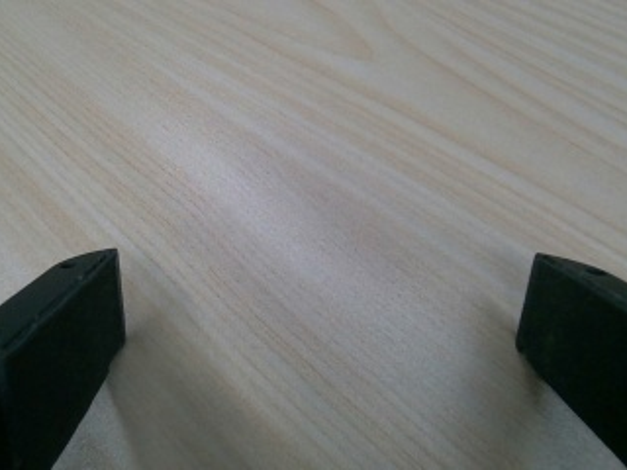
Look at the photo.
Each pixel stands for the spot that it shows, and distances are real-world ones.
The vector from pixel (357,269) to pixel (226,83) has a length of 3 inches.
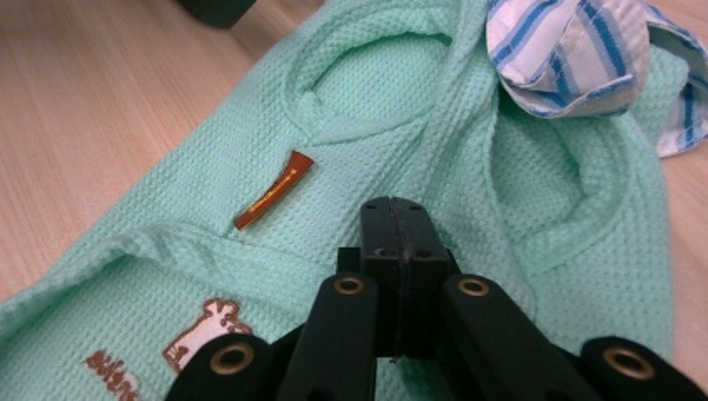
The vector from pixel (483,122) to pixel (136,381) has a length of 5 inches.
